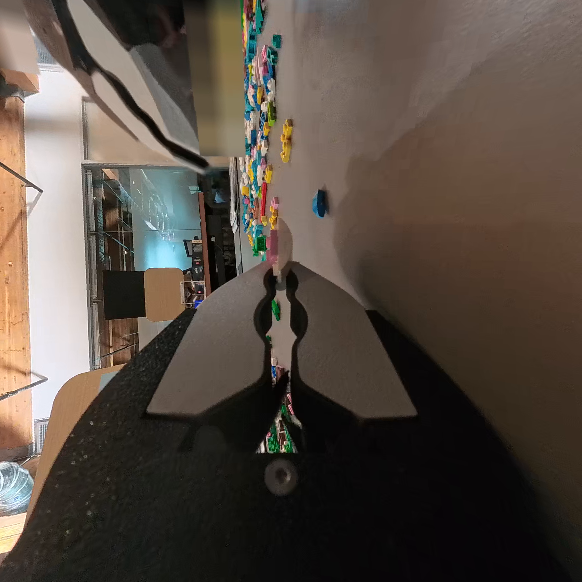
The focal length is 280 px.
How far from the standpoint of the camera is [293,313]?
10.6cm

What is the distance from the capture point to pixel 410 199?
0.085 m

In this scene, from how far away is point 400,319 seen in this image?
95 mm

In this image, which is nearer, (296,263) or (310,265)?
(296,263)

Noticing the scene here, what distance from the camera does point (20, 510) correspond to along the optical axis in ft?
8.190

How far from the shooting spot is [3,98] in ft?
10.830

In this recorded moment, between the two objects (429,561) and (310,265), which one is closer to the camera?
(429,561)

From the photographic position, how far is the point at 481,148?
0.063m

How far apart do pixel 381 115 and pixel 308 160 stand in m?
0.075

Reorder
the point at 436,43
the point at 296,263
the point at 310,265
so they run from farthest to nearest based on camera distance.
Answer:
the point at 310,265
the point at 296,263
the point at 436,43

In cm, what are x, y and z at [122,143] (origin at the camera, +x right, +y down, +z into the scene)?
(-242.1, -211.5, 379.3)

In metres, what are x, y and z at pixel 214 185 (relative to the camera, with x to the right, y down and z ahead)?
(-1.196, -1.627, 4.171)

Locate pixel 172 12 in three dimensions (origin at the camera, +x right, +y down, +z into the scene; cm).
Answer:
(-6.3, -14.7, 13.9)

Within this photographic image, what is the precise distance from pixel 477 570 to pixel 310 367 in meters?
0.044

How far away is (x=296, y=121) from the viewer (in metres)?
0.181

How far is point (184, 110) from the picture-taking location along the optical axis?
144mm

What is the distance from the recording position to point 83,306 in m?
3.503

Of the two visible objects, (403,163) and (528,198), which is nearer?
(528,198)

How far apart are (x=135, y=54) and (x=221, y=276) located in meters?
1.715

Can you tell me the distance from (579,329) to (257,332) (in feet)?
0.230

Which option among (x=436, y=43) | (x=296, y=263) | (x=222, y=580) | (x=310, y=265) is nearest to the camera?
(x=222, y=580)

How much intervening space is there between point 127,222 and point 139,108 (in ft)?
14.386

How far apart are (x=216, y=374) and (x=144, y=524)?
32mm
